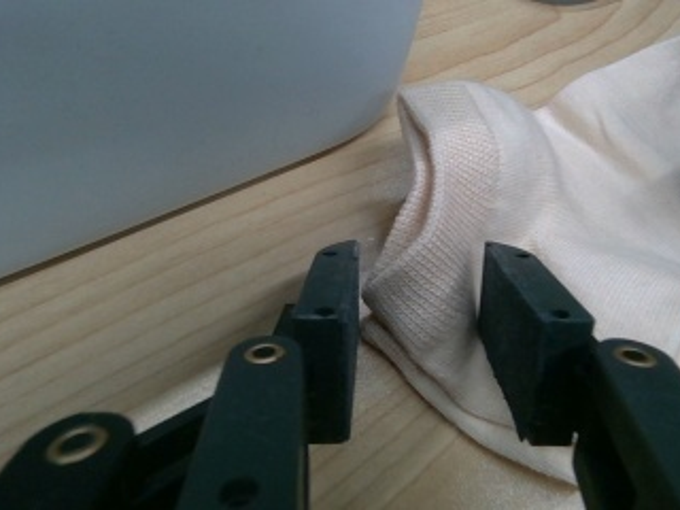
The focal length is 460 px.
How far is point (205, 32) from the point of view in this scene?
84 millimetres

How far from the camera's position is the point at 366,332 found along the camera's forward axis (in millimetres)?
106

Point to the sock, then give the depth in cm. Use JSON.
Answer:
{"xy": [532, 190], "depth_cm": 10.4}

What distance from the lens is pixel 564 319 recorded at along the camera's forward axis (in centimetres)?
6.5

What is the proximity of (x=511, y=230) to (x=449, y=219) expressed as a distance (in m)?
0.020

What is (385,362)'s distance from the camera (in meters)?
0.107

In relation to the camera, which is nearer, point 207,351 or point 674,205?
point 207,351

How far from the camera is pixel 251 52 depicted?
0.093 m

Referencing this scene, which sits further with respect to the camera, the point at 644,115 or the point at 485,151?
the point at 644,115

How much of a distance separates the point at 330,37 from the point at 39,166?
0.063m

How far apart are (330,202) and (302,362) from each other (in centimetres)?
7.2

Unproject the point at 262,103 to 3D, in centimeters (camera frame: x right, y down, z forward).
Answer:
(-1.7, -3.5, 10.6)

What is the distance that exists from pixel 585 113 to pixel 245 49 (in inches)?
4.42

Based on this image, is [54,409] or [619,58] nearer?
[54,409]

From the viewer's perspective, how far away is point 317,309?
0.071m

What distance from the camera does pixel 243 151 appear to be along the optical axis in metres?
0.116

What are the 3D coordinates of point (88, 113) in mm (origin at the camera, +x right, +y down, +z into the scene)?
(-44, -25, 85)

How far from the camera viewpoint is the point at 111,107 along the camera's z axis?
8.6 centimetres
